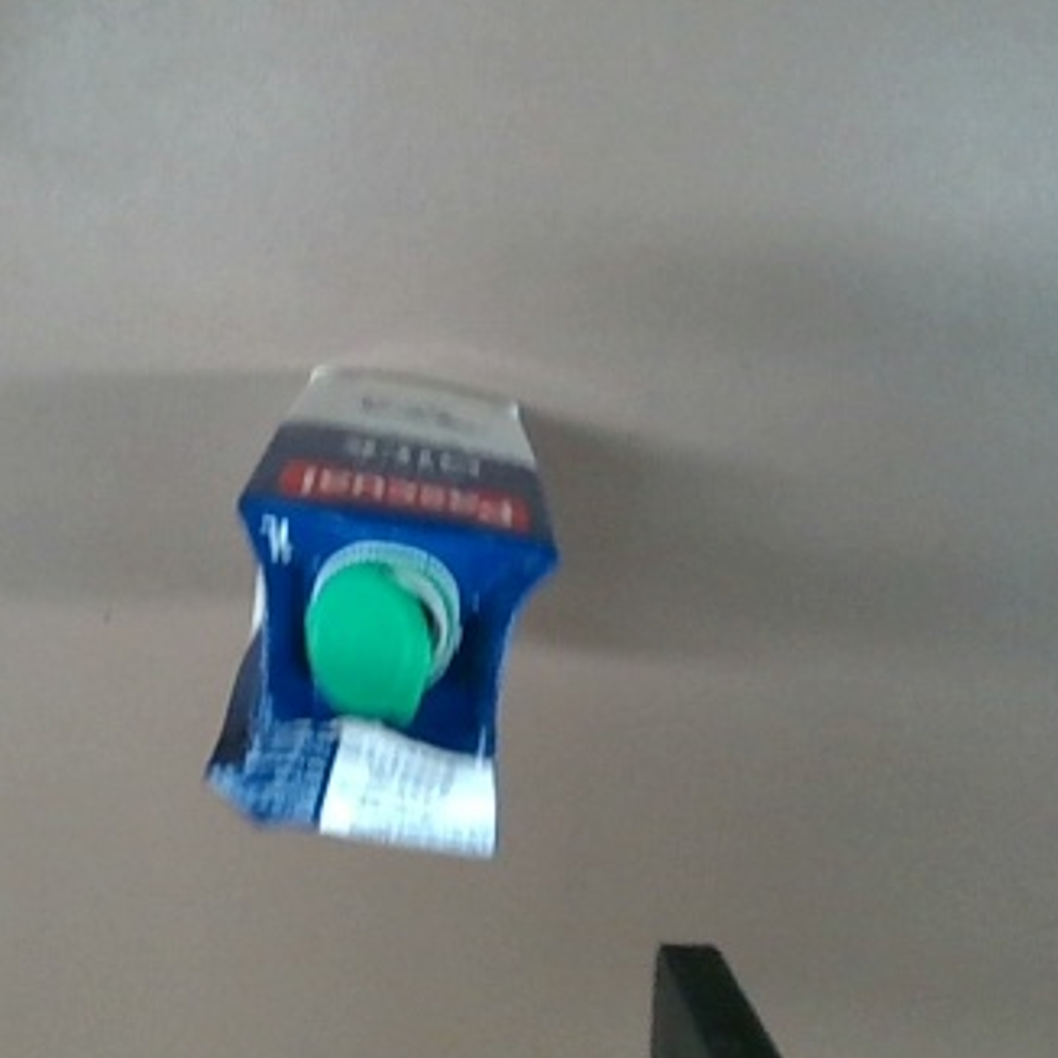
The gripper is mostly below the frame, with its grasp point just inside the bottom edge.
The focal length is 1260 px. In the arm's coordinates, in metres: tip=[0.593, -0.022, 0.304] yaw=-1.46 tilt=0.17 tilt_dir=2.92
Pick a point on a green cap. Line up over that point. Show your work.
Green cap: at (370, 645)
Going straight down, the gripper lands at: (343, 715)
Gap right in the image ≈ 0.006 m
Gap up in the image ≈ 0.015 m
Image right, in the arm's axes = (cos(yaw), sin(yaw)) = (cos(-1.46), sin(-1.46)) = (0.111, -0.994)
Image up, in the arm's axes = (-sin(yaw), cos(yaw)) = (0.994, 0.111)
Move = gap right × image right + gap up × image up = 0.006 × (0.111, -0.994) + 0.015 × (0.994, 0.111) = (0.016, -0.004) m
Goal = tip + move = (0.593, -0.022) + (0.016, -0.004) = (0.609, -0.026) m
Length of the move = √(0.016² + (-0.004)²) = 0.016 m
Lined up already (within 0.02 m)? 0.016 < 0.02, so yes
